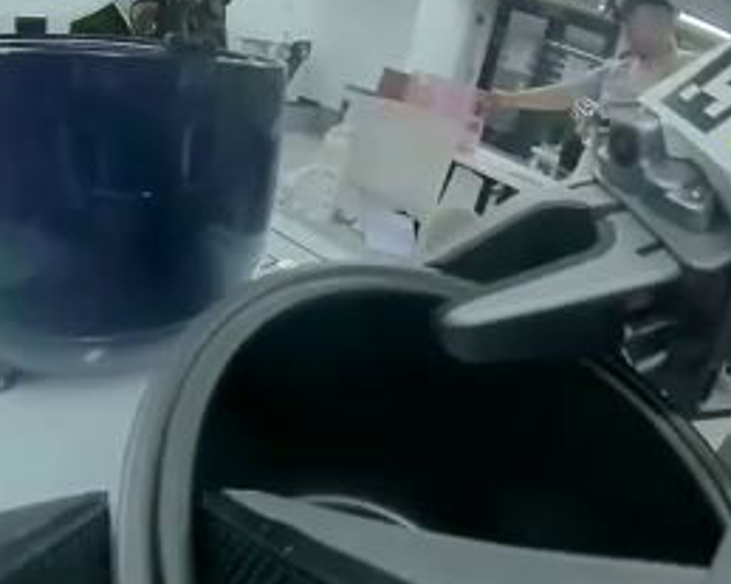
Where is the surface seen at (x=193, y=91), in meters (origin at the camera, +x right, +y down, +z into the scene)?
(-0.070, -0.092, 0.172)

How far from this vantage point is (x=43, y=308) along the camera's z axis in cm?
16.5

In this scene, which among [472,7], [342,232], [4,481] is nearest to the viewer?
[4,481]

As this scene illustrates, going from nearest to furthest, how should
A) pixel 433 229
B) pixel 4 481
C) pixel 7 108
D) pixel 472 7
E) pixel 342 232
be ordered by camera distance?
pixel 7 108
pixel 4 481
pixel 433 229
pixel 342 232
pixel 472 7

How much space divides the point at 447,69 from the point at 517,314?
656.2 cm

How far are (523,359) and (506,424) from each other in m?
0.029

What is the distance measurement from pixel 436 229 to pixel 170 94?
71.9cm

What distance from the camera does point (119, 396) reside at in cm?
24.7

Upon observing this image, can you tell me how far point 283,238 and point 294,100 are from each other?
529.2 centimetres

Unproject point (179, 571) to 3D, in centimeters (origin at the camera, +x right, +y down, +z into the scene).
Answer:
(-3.4, 6.1, 7.6)

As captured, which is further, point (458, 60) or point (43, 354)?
point (458, 60)

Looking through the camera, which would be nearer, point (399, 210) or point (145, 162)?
point (145, 162)

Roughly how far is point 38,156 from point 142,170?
0.048 meters

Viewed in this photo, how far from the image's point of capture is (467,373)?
0.637ft

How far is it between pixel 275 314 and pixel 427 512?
4.92 inches

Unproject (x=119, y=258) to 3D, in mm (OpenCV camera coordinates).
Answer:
(-114, -17, 179)

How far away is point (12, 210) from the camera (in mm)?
138

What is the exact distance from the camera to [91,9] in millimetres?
293

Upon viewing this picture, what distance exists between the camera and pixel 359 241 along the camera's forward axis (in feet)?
5.207

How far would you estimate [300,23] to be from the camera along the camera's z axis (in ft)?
15.772

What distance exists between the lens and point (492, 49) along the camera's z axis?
21.296 ft

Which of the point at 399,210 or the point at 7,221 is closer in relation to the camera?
the point at 7,221

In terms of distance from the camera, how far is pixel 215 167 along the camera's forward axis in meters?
0.201
